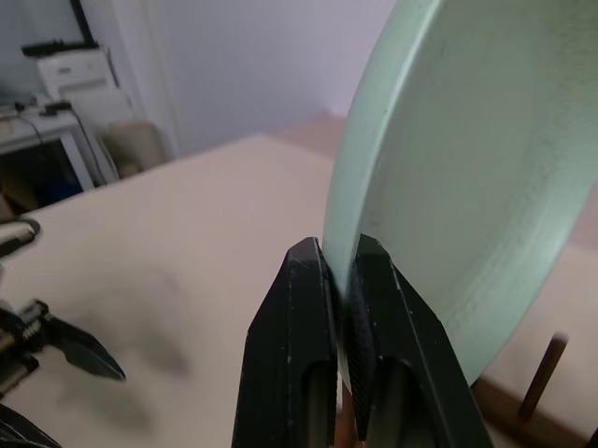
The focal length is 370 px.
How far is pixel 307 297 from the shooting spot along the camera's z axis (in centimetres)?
6.7

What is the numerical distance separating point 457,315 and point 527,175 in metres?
0.076

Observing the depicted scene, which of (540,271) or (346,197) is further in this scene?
(540,271)

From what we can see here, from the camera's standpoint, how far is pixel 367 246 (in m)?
0.077

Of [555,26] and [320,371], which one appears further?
[555,26]

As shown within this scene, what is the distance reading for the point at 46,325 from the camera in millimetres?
262

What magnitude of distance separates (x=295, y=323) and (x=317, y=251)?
0.063ft

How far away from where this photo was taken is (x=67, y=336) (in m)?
0.250

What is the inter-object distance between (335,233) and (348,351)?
0.023 meters

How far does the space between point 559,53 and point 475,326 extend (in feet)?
0.402

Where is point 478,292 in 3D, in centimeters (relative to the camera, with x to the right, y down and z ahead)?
(9.3, 3.5, 18.3)

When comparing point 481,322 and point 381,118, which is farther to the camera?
point 481,322

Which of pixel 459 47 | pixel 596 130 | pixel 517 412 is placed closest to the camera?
pixel 459 47

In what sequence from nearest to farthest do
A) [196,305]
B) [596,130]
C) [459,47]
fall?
[459,47], [596,130], [196,305]

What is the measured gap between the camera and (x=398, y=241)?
116mm

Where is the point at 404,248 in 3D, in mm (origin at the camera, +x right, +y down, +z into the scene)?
(36, 8, 122)

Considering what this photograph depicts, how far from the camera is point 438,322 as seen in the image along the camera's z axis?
6.5 centimetres

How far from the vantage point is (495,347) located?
18.0 cm

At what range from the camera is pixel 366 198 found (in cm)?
6.8

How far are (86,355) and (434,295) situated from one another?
22.2 centimetres

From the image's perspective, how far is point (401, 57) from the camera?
6.3 cm

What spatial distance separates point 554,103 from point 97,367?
0.966 feet

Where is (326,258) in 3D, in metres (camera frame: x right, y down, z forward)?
(0.007, 0.007, 0.076)
